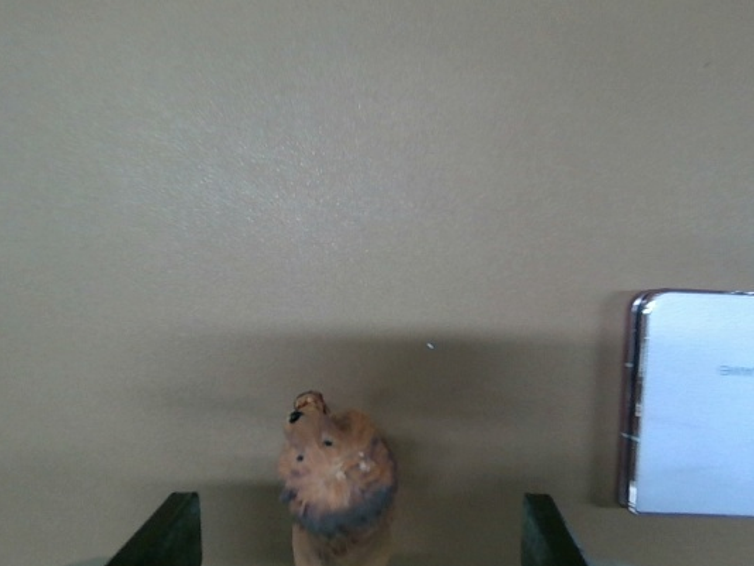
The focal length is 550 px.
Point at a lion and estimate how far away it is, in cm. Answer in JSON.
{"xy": [339, 497], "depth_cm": 14.7}
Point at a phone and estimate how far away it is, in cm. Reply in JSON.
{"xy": [732, 404], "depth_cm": 20.0}
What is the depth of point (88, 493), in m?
0.205
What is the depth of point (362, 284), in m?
0.205
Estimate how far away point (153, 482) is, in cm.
20.6
